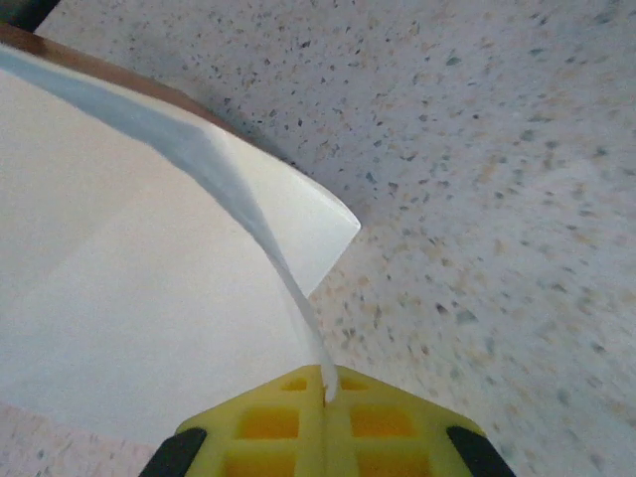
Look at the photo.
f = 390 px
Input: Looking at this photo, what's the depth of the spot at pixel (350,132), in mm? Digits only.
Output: 137
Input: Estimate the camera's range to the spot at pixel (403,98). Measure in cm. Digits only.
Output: 13.0
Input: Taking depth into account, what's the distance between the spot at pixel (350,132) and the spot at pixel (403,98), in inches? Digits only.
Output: 0.8
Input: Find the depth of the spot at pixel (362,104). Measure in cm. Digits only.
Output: 13.7
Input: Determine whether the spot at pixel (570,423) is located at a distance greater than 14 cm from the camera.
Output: No
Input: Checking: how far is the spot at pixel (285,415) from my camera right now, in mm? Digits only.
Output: 71
